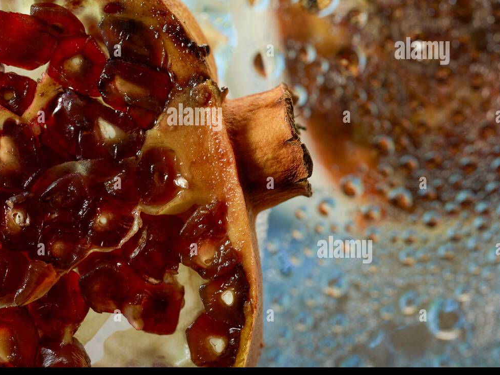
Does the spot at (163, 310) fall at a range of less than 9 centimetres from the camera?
no
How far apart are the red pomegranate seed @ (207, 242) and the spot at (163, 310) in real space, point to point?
1.4 centimetres
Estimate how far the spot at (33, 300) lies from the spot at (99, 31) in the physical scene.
4.6 centimetres
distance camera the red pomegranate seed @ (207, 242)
15.7 centimetres
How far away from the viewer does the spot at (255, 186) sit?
16.8 centimetres
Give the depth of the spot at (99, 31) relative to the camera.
16.1 centimetres
